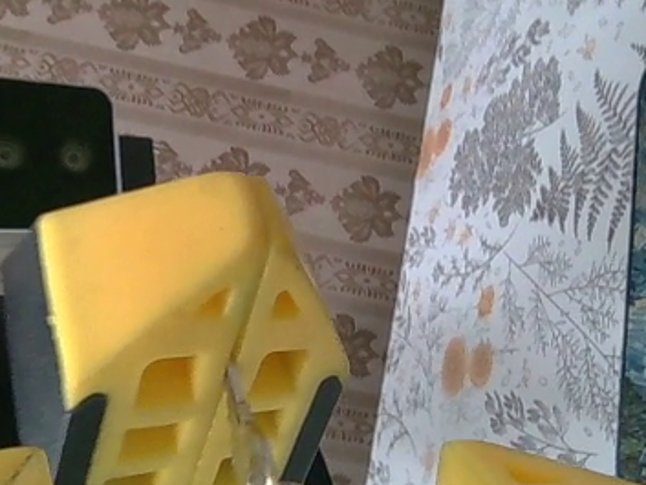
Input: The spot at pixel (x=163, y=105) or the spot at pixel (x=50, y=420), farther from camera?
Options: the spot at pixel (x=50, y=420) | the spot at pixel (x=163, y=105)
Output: the spot at pixel (x=163, y=105)
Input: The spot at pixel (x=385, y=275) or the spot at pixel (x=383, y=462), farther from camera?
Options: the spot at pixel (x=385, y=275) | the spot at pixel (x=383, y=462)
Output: the spot at pixel (x=385, y=275)
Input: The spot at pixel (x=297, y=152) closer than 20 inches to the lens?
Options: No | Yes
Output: No
